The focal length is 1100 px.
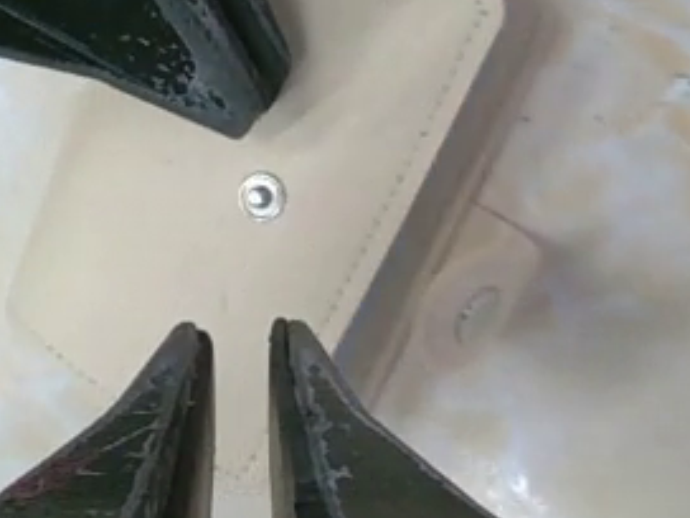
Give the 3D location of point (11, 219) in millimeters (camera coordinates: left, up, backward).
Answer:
(76, 9, -246)

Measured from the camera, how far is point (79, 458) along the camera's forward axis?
0.317 feet

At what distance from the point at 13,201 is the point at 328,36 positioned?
0.093m

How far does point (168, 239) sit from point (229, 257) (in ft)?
0.046

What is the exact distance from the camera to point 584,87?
20.4cm

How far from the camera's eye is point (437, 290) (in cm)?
21.8

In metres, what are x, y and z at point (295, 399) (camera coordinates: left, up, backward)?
(0.005, -0.014, -0.114)

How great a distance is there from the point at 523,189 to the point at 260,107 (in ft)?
0.181

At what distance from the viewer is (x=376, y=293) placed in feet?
0.663

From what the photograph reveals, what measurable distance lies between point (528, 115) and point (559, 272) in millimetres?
30

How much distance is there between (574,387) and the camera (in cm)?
21.3

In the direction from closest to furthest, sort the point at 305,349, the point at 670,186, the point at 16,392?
the point at 305,349
the point at 670,186
the point at 16,392

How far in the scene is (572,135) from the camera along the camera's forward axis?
0.206 m

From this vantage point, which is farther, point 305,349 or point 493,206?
point 493,206

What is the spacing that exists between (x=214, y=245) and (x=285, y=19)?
0.146 feet

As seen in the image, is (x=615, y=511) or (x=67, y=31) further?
(x=615, y=511)

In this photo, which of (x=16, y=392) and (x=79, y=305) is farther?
(x=16, y=392)

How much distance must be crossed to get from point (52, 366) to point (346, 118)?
3.91 inches

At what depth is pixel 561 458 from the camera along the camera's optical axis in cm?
21.6

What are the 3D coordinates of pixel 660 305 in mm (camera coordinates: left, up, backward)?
(-57, -8, -206)

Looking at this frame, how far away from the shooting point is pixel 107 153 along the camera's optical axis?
219 mm

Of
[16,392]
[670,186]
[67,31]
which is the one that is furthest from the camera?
[16,392]

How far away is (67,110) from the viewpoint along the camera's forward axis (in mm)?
237
